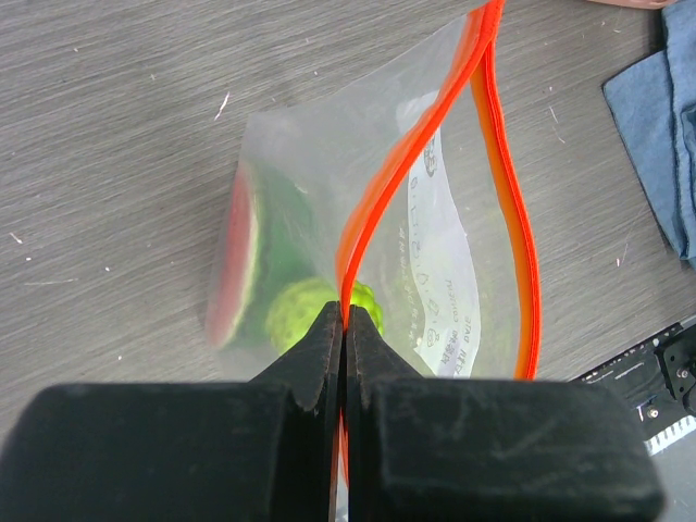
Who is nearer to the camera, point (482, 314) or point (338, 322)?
The nearer one is point (338, 322).
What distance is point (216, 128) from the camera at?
The camera is 13.6 in from point (216, 128).
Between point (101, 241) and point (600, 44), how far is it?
It's about 19.5 in.
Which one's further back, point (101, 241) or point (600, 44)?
I think point (600, 44).
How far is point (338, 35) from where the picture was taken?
It's about 14.2 in away.
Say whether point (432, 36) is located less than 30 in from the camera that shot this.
yes
